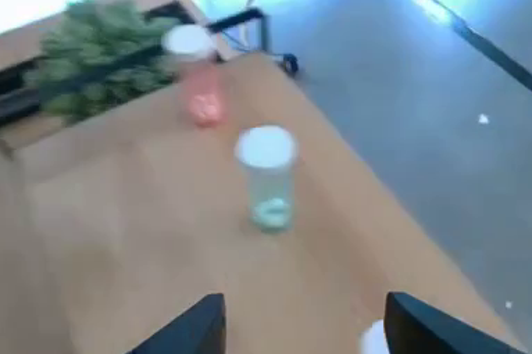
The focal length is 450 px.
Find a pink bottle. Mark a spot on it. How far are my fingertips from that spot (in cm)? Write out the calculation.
Where the fingertips would meet: at (313, 310), depth ≈ 10.9 cm
Pink bottle: at (188, 43), depth ≈ 26.1 cm
Forward = object depth − fingertip depth = 26.1 − 10.9 = 15.2 cm
Right of the fingertips ≈ -5.8 cm
Down from the fingertips ≈ -12.9 cm
Straight-line distance = √(forward² + right² + down²) = √(15.2² + (-5.8)² + (-12.9)²) = 20.8 cm
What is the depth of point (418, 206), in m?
1.462
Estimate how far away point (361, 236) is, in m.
0.257
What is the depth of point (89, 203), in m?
0.278
